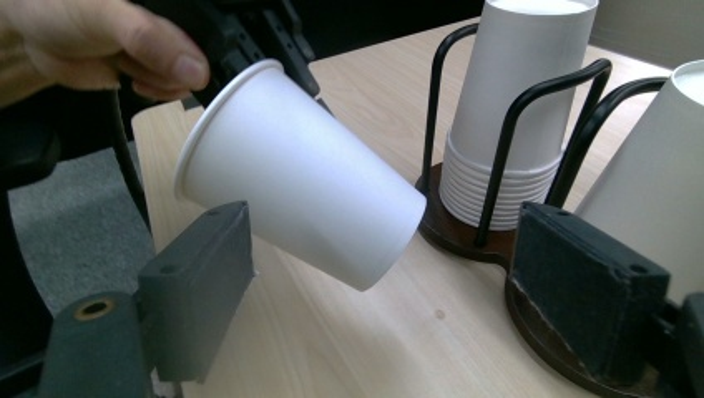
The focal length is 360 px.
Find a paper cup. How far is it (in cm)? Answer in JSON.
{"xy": [273, 155], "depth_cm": 14.2}
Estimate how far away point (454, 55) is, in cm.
50.8
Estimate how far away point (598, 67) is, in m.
0.175
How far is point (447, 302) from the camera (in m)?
0.228
